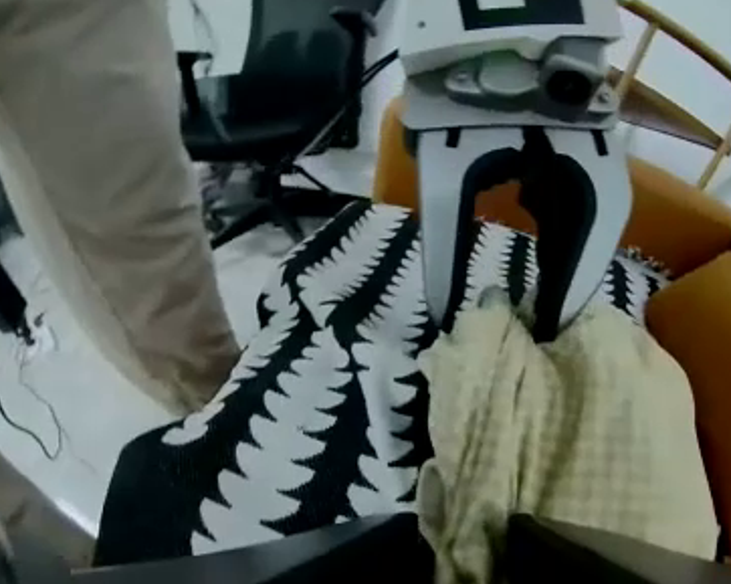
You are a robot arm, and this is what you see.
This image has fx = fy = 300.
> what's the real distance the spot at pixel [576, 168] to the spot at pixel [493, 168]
0.042 metres
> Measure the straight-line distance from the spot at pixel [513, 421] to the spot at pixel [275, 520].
0.115 metres
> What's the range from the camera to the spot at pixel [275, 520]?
0.117 metres
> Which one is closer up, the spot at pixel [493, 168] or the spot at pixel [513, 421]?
the spot at pixel [513, 421]
